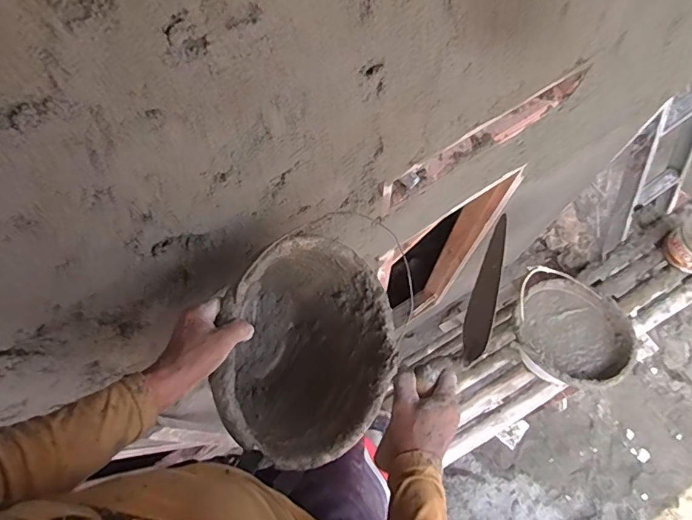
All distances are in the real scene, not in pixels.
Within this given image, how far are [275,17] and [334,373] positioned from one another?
502 millimetres

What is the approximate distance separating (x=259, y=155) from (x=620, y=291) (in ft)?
3.991

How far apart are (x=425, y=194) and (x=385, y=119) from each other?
0.369 meters

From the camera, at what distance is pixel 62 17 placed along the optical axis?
0.301m

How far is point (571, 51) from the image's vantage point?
78.4 cm

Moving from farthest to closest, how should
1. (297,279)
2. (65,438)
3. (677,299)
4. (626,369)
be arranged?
(677,299), (626,369), (297,279), (65,438)

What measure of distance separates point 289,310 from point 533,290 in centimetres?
71.1

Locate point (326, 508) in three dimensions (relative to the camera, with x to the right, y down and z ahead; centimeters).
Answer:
(-2.3, 29.4, 57.2)

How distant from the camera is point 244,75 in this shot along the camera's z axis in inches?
16.74

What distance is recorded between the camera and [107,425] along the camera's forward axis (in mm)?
439

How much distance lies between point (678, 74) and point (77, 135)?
4.869 feet

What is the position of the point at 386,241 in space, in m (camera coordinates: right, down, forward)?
(0.092, -0.042, 1.082)

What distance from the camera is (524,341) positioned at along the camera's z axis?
1164 mm

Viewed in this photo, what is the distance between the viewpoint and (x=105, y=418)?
1.444 ft

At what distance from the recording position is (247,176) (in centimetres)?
55.8

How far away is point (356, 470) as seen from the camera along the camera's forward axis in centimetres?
72.0

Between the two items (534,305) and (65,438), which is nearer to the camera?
(65,438)

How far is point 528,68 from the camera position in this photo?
0.744 metres

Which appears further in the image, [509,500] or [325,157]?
[509,500]

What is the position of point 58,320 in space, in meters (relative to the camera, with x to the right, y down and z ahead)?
(-0.356, 0.075, 0.597)

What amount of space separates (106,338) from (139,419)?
28.2 centimetres

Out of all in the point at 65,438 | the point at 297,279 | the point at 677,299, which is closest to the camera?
the point at 65,438

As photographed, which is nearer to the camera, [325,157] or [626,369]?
[325,157]
